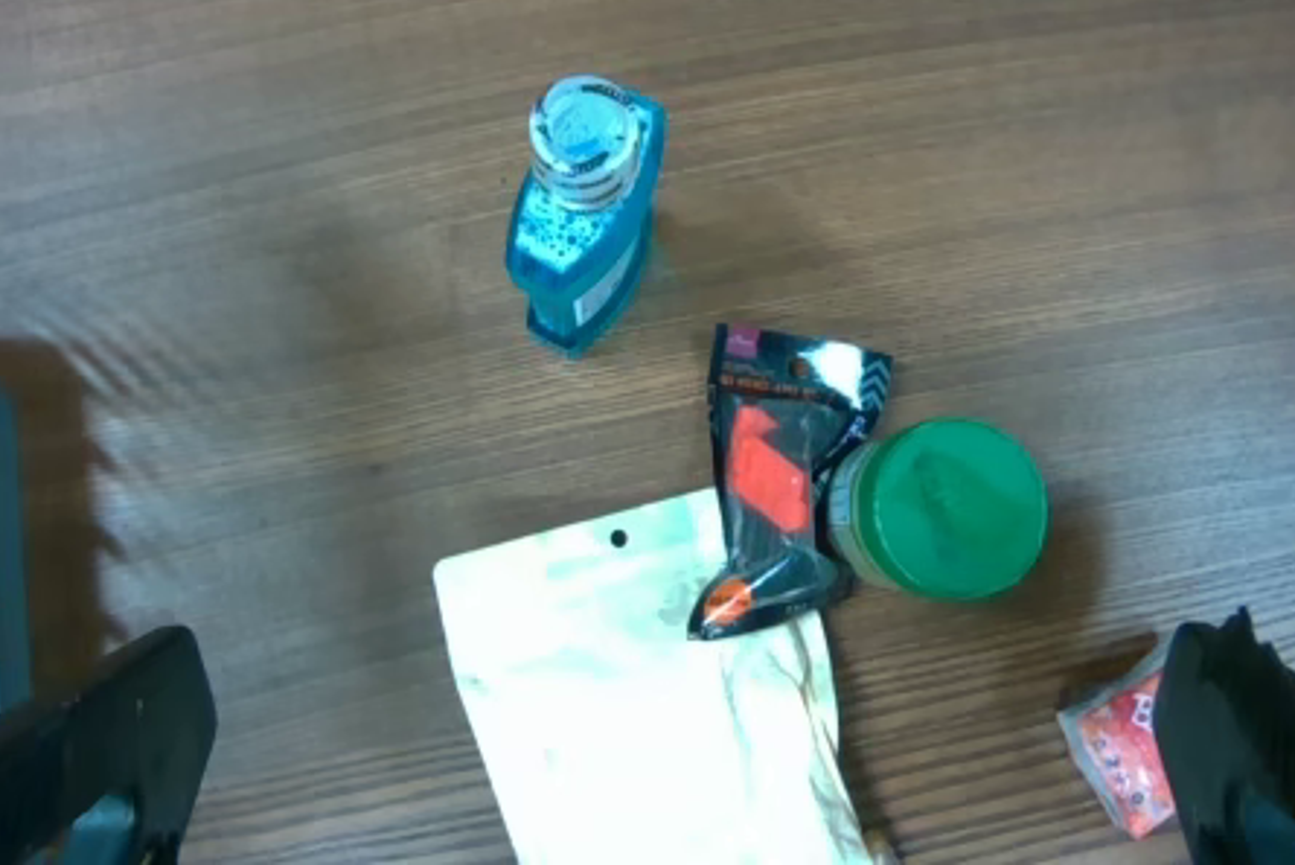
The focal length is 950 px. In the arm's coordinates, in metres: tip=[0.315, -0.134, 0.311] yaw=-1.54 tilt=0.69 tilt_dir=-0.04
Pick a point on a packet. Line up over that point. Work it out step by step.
Packet: at (793, 385)
Where the gripper would land: (638, 592)
Error right in the picture ≈ 0.065 m
Error up in the picture ≈ 0.088 m
Picture right, in the arm's axes = (cos(yaw), sin(yaw)) = (cos(-1.54), sin(-1.54)) = (0.031, -1.000)
Picture up, in the arm's axes = (-sin(yaw), cos(yaw)) = (1.000, 0.031)
Move = error right · picture right + error up · picture up = 0.065 · (0.031, -1.000) + 0.088 · (1.000, 0.031) = (0.090, -0.062) m
Goal = tip + move = (0.315, -0.134) + (0.090, -0.062) = (0.405, -0.196) m
Distance to move = √(0.090² + (-0.062)²) = 0.109 m
Lined up to begin with (within 0.02 m)? 0.109 ≥ 0.02, so no
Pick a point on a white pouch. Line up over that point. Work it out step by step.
White pouch: at (659, 735)
Where the gripper would land: (638, 592)
Error right in the picture ≈ 0.009 m
Error up in the picture ≈ -0.054 m
Picture right, in the arm's axes = (cos(yaw), sin(yaw)) = (cos(-1.54), sin(-1.54)) = (0.031, -1.000)
Picture up, in the arm's axes = (-sin(yaw), cos(yaw)) = (1.000, 0.031)
Move = error right · picture right + error up · picture up = 0.009 · (0.031, -1.000) + (-0.054) · (1.000, 0.031) = (-0.054, -0.011) m
Goal = tip + move = (0.315, -0.134) + (-0.054, -0.011) = (0.261, -0.145) m
Distance to move = √((-0.054)² + (-0.011)²) = 0.055 m
Lined up to begin with (within 0.02 m)? 0.055 ≥ 0.02, so no
